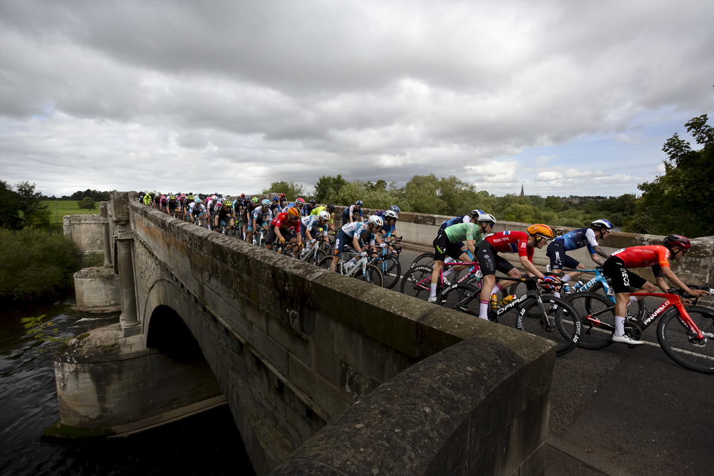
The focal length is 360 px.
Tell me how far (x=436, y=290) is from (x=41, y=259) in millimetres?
51485

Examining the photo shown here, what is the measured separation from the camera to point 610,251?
28.4ft

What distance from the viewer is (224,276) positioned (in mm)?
5262

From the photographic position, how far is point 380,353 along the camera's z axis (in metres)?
2.73

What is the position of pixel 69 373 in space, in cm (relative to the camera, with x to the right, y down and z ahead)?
(-1065, 502, 1348)

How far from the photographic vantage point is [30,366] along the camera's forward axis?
75.9 ft

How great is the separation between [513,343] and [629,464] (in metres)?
1.61

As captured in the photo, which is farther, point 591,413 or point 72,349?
point 72,349

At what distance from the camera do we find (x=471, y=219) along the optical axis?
8.38 meters

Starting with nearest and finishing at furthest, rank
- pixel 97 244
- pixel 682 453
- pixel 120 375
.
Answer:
pixel 682 453, pixel 120 375, pixel 97 244

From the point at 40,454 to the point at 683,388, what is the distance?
19.6m

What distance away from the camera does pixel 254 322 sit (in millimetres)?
4574

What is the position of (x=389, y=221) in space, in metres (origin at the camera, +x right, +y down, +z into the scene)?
(0.81, -0.41, 9.04)

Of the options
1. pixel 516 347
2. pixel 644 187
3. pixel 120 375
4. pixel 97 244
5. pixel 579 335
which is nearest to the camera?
pixel 516 347

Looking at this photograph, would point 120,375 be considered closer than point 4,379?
Yes

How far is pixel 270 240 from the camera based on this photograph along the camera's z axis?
9594 mm

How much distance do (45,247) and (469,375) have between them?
56.1m

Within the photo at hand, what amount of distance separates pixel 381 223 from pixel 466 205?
5245cm

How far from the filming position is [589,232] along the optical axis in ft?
19.7

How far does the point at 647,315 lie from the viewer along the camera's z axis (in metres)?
5.36

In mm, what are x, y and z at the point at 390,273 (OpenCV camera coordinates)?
(829, 873, 8953)

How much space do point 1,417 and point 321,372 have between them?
22.2 meters
